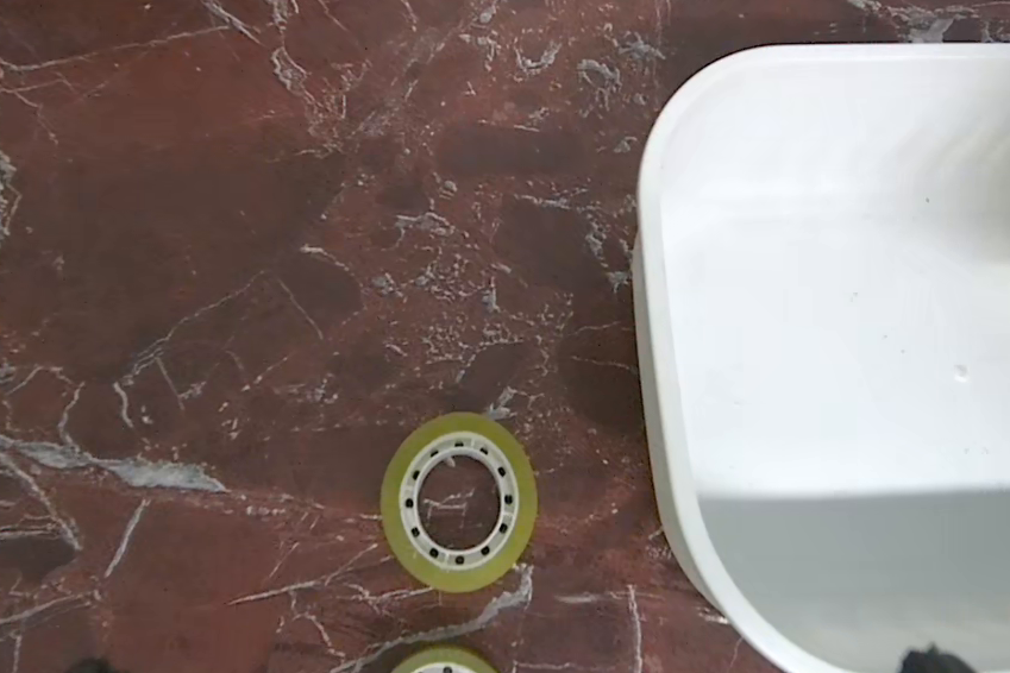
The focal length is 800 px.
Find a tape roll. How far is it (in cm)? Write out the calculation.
Pixel: (463, 435)
Endpoints: (382, 502), (535, 502)
Size in pixels = 535 − 382 = 153 px
Real size ≈ 4.5 cm
Depth = focal length × real size / size in pixels = 800 × 4.5 / 153 = 23.5 cm
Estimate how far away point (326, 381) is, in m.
0.261
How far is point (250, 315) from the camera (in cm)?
26.6
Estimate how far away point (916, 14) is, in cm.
33.1
